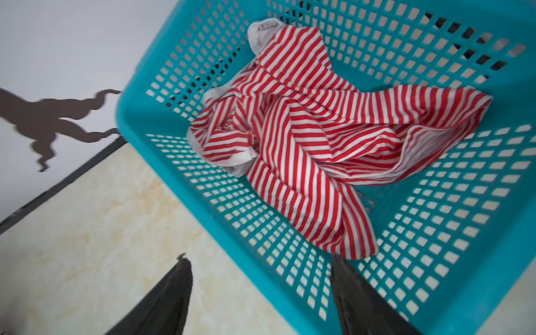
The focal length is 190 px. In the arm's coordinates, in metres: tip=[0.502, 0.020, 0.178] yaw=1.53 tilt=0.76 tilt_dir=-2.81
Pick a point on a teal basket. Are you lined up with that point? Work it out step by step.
Teal basket: pixel (139, 116)
Going straight down, the gripper lands at: (296, 233)
Offset right in the image ≈ -0.176 m
Offset up in the image ≈ 0.130 m
Image right, in the arm's axes = (cos(yaw), sin(yaw)) = (cos(1.53), sin(1.53)) = (0.041, 0.999)
Image up, in the arm's axes = (-sin(yaw), cos(yaw)) = (-0.999, 0.041)
Move = offset right · image right + offset up · image up = -0.176 · (0.041, 0.999) + 0.130 · (-0.999, 0.041) = (-0.137, -0.170) m
New position = tip + move = (0.502, 0.020) + (-0.137, -0.170) = (0.365, -0.150) m
Distance to move = √((-0.137)² + (-0.170)²) = 0.218 m
Lined up (within 0.02 m)? 0.218 ≥ 0.02, so no
